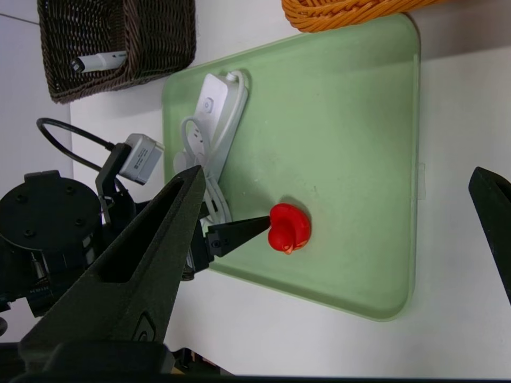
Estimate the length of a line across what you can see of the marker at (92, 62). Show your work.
Physical size ≈ 6.1 cm
Edges: (70, 65), (126, 59)
Apparent size = √((126 - 70)² + (65 - 59)²) = 56 px
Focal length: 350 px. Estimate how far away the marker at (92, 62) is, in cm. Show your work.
Distance from the camera = focal length · physical size / apparent size = 350 · 6.1 / 56 = 38.1 cm
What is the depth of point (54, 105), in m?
0.752
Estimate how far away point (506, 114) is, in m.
0.246
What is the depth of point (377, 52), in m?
0.302
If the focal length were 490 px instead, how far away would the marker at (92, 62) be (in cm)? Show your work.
Distance from the camera = focal length · physical size / apparent size = 490 · 6.1 / 56 = 53.4 cm
